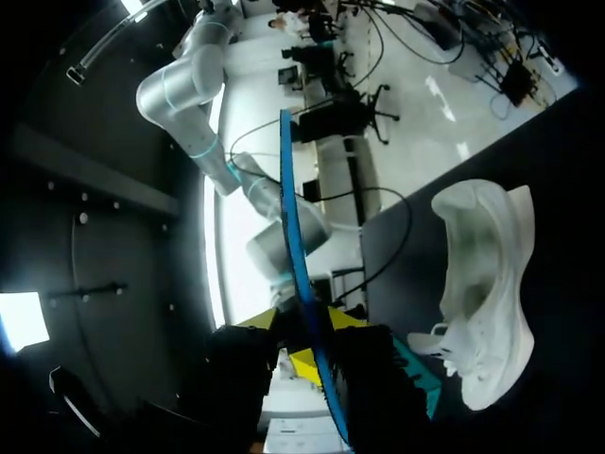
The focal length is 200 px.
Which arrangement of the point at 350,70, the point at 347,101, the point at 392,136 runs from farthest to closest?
the point at 350,70 > the point at 392,136 > the point at 347,101

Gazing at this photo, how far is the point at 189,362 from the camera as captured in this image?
2498 millimetres

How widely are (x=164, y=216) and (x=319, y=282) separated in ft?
8.030

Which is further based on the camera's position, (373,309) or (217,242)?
(217,242)

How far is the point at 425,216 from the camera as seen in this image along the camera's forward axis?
34.3 centimetres

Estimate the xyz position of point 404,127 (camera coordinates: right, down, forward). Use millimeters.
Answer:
(923, -961, 1477)

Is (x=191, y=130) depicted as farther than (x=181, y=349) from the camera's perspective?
No

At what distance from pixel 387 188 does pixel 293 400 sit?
12.339ft

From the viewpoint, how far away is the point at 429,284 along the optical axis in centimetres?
33.8

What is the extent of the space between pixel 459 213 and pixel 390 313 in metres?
0.503

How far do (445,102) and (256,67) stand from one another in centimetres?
443.3

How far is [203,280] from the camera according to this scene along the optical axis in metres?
2.928

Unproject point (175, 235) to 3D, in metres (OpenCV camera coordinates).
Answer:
(-2.153, 0.047, 2.874)

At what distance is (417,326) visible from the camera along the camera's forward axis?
37.9cm

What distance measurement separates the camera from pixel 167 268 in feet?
8.688

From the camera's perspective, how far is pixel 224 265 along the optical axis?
3182 millimetres

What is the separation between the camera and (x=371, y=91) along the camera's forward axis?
1.874m

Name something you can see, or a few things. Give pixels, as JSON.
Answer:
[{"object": "white shoe", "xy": [482, 284]}]
